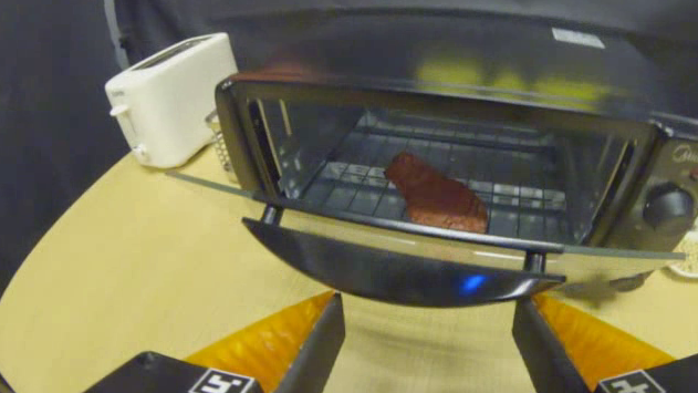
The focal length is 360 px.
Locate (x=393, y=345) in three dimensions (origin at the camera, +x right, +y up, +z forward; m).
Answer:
(0.028, -0.136, 0.259)

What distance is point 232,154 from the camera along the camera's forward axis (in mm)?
275

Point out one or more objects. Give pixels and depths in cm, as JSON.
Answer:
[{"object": "black toaster oven", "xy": [667, 172], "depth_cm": 14.0}, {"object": "white pop-up toaster", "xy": [169, 97], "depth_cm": 43.9}]

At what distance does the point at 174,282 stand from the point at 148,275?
4.1 cm

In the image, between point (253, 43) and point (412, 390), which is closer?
point (412, 390)

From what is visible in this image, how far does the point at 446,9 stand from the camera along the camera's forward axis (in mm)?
460

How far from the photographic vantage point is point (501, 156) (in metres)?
0.369

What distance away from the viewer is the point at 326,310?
0.462 feet

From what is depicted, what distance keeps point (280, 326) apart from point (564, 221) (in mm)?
265

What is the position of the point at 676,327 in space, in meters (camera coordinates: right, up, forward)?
(0.276, -0.152, 0.194)

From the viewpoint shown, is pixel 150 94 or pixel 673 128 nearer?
pixel 673 128

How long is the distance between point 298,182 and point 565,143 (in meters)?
0.276

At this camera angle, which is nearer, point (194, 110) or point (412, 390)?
point (412, 390)

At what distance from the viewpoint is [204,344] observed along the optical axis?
0.881ft

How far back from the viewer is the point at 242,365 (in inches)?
3.88

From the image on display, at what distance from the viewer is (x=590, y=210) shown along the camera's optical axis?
0.708ft

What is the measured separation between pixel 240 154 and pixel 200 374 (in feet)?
0.694

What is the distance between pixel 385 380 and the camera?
0.233 metres
